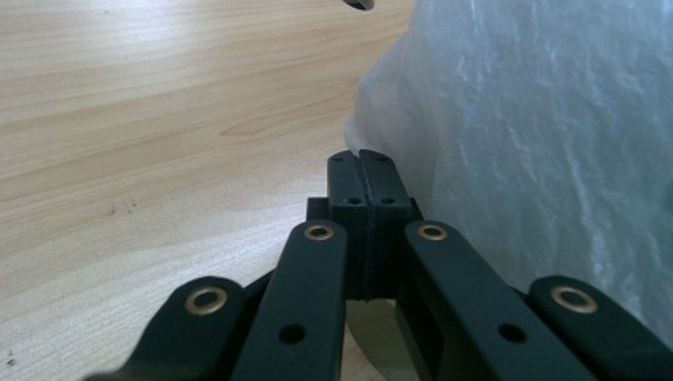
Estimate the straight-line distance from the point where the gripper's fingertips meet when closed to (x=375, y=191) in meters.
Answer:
0.02

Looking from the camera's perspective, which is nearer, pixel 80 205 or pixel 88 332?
pixel 88 332

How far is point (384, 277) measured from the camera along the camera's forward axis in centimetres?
9.2

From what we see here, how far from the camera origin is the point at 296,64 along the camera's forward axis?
30.8cm

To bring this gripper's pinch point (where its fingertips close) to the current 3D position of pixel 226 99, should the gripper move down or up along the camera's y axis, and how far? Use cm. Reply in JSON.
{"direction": "up", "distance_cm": 6.5}

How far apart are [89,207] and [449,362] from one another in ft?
0.69

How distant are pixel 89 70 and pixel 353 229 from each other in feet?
0.80

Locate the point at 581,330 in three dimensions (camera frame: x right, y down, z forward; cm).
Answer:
(3.8, 2.2, 5.3)

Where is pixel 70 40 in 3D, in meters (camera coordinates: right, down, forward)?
(-0.185, -0.105, 0.238)

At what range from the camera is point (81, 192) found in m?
0.20

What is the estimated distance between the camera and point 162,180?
8.45 inches

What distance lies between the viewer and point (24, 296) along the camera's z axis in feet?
0.54

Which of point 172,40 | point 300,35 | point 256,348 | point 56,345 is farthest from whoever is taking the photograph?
point 300,35

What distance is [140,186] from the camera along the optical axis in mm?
208

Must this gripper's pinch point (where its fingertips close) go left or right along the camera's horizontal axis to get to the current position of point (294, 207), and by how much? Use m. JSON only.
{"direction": "left", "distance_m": 0.034}

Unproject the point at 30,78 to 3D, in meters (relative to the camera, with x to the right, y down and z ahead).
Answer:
(-0.193, -0.071, 0.216)

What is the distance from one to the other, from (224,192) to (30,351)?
120 millimetres

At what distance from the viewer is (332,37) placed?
346 mm

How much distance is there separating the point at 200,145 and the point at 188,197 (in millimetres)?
41

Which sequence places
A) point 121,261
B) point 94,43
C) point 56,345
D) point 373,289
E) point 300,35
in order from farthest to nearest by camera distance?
point 300,35 > point 94,43 > point 121,261 > point 56,345 > point 373,289

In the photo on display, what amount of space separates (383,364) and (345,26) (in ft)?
1.05

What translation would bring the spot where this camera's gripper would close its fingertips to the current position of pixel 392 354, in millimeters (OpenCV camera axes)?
(29, 103, 98)

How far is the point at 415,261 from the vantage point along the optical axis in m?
0.07

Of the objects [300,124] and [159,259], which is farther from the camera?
[300,124]

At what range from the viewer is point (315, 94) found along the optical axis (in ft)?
0.98

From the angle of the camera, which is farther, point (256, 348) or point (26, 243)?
point (26, 243)
